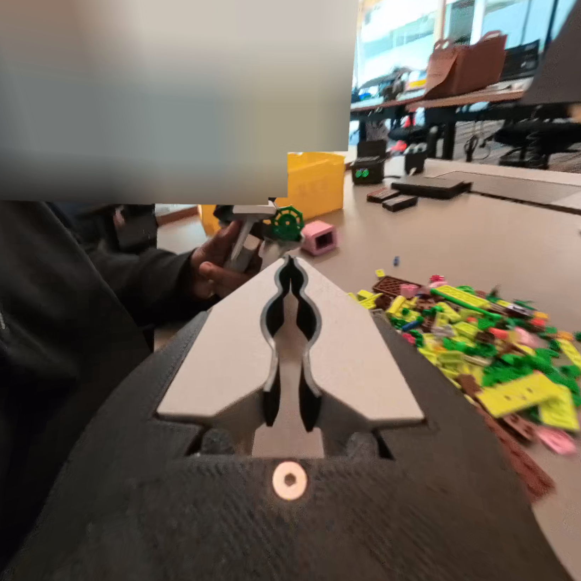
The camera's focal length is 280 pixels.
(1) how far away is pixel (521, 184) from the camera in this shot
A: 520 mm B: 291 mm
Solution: A
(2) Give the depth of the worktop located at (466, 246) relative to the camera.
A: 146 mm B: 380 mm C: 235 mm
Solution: B
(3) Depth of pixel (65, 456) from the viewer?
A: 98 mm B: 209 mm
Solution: B
